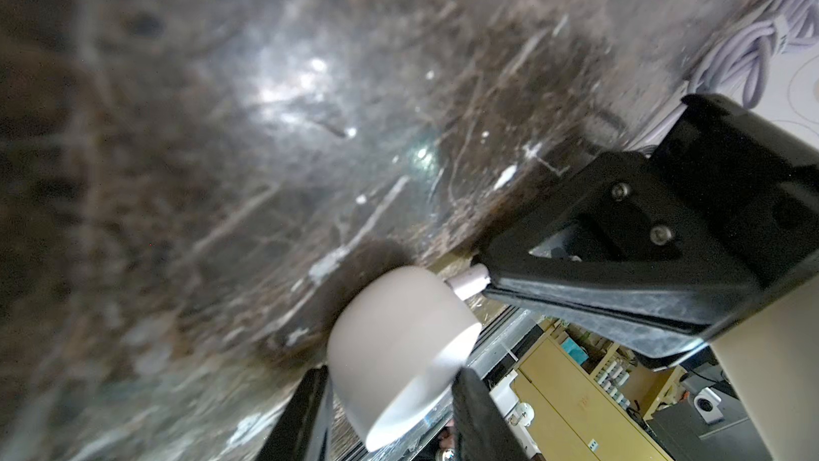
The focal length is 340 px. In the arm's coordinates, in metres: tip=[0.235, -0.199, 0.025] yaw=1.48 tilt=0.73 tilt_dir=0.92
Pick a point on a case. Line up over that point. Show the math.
Case: at (395, 346)
Where the gripper would land: (389, 384)
Error right in the image ≈ 0.001 m
Error up in the image ≈ 0.025 m
Image right, in the arm's axes = (cos(yaw), sin(yaw)) = (cos(1.48), sin(1.48)) = (0.091, 0.996)
Image up, in the arm's axes = (-sin(yaw), cos(yaw)) = (-0.996, 0.091)
Move = error right × image right + error up × image up = 0.001 × (0.091, 0.996) + 0.025 × (-0.996, 0.091) = (-0.025, 0.003) m
Target = tip + move = (0.235, -0.199) + (-0.025, 0.003) = (0.210, -0.196) m
Distance to move = √((-0.025)² + 0.003²) = 0.025 m
Lined up before moving (within 0.02 m)? 0.025 ≥ 0.02, so no
